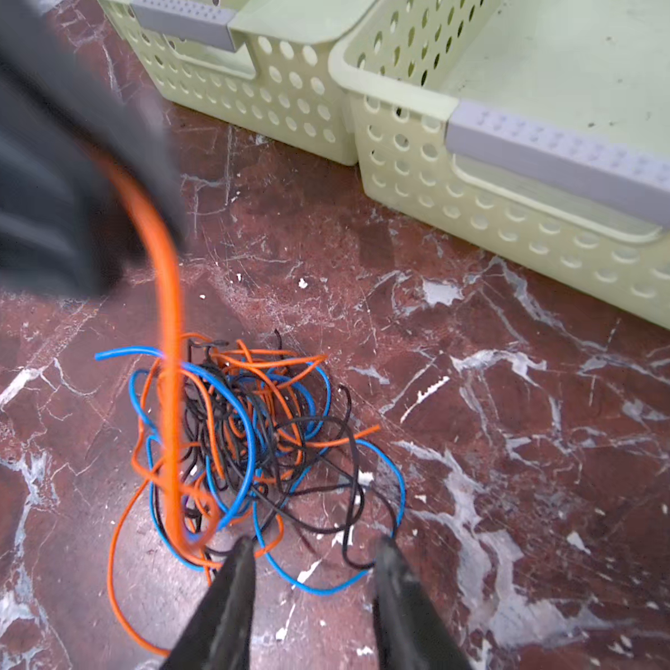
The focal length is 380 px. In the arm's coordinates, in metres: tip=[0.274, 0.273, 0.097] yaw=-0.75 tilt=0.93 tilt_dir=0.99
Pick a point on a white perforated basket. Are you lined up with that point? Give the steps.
White perforated basket: at (235, 61)
Where the gripper would land if it went straight down: (353, 543)
Offset right in the image ≈ -0.051 m
Offset up in the image ≈ 0.232 m
Image right, in the arm's axes = (cos(yaw), sin(yaw)) = (cos(-0.75), sin(-0.75)) = (0.732, -0.682)
Image up, in the arm's axes = (-sin(yaw), cos(yaw)) = (0.682, 0.732)
Move = offset right × image right + offset up × image up = -0.051 × (0.732, -0.682) + 0.232 × (0.682, 0.732) = (0.121, 0.205) m
Goal = tip + move = (0.274, 0.273) + (0.121, 0.205) = (0.395, 0.478) m
Length of the move = √(0.121² + 0.205²) = 0.238 m
Lined up (within 0.02 m)? 0.238 ≥ 0.02, so no
